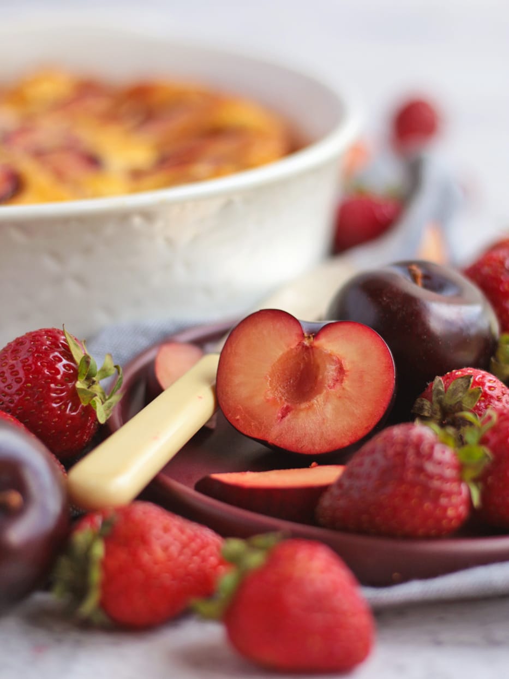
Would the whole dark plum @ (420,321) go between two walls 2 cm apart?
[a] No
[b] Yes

[a] No

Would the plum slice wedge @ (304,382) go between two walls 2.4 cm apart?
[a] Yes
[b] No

[b] No

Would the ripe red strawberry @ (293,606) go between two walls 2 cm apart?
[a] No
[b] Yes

[a] No

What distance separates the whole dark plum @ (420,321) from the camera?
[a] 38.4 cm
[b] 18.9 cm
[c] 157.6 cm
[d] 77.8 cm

[a] 38.4 cm

